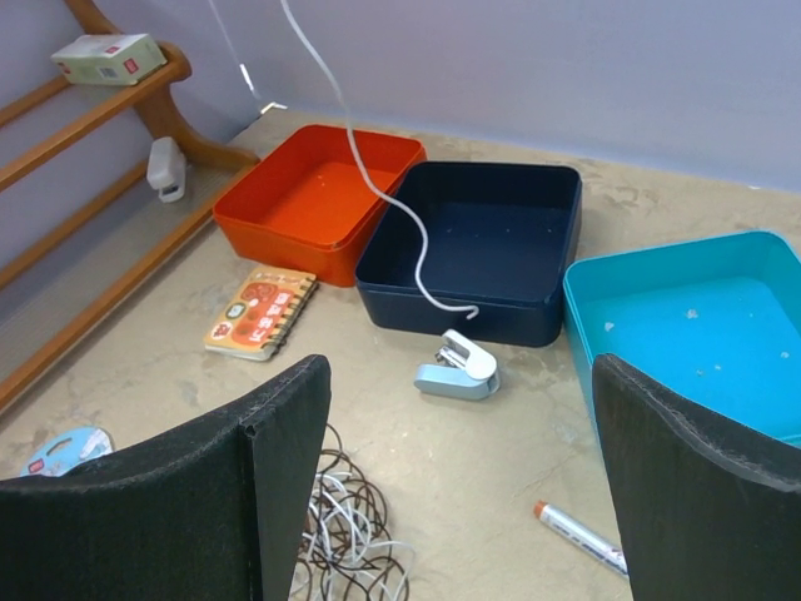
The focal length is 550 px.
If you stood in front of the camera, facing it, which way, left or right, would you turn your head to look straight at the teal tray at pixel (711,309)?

left

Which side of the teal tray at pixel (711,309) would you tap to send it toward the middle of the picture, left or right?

right

